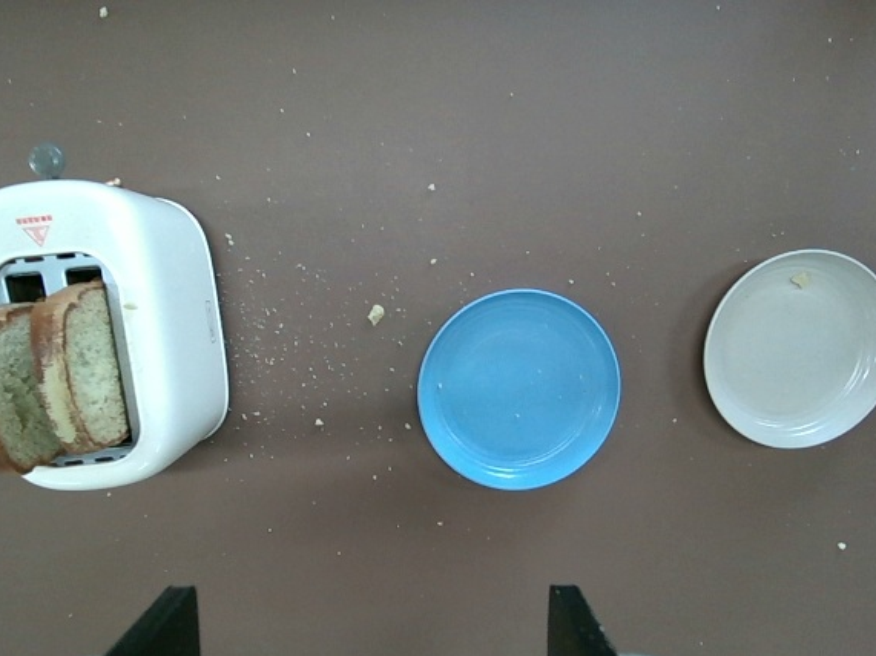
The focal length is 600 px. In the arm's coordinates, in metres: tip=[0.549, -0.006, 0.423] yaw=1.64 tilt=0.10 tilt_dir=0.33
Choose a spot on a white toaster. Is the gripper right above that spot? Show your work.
White toaster: at (34, 238)
Spot straight below the gripper: (391, 356)
Error right in the picture: about -0.239 m
Error up in the picture: about 0.113 m
Picture right, in the arm's axes = (cos(yaw), sin(yaw)) = (cos(1.64), sin(1.64)) = (-0.069, 0.998)
Picture up, in the arm's axes = (-sin(yaw), cos(yaw)) = (-0.998, -0.069)
Move = error right * picture right + error up * picture up = -0.239 * (-0.069, 0.998) + 0.113 * (-0.998, -0.069) = (-0.096, -0.246) m
Goal = tip + move = (0.549, -0.006) + (-0.096, -0.246) = (0.453, -0.252) m
Length of the move = sqrt((-0.096)^2 + (-0.246)^2) = 0.264 m
Lined up (within 0.02 m)? 0.264 >= 0.02, so no
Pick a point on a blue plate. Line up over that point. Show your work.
Blue plate: at (519, 382)
Spot straight below the gripper: (391, 356)
Error right in the picture: about 0.126 m
Error up in the picture: about -0.028 m
Picture right, in the arm's axes = (cos(yaw), sin(yaw)) = (cos(1.64), sin(1.64)) = (-0.069, 0.998)
Picture up, in the arm's axes = (-sin(yaw), cos(yaw)) = (-0.998, -0.069)
Move = error right * picture right + error up * picture up = 0.126 * (-0.069, 0.998) + (-0.028) * (-0.998, -0.069) = (0.019, 0.128) m
Goal = tip + move = (0.549, -0.006) + (0.019, 0.128) = (0.568, 0.122) m
Length of the move = sqrt(0.019^2 + 0.128^2) = 0.129 m
Lined up already (within 0.02 m)? 0.129 >= 0.02, so no
